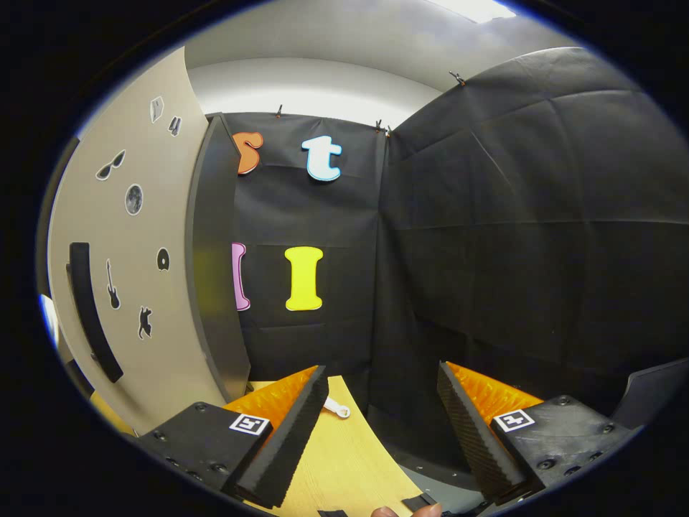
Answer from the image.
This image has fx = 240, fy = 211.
Operator: which of the surface at (233,165) and the surface at (375,155) does the camera see from farther away
Robot: the surface at (375,155)
Operator: Depth reading at the surface at (373,304)?
Robot: 115.6 centimeters
Operator: What's the camera's distance to the surface at (321,307)?
Robot: 105.5 centimeters
Operator: In this picture, how far from the camera is the surface at (300,108)?
Robot: 91.1 centimeters
Operator: Give the depth of the surface at (383,383) relative to the camera.
Robot: 105.8 centimeters
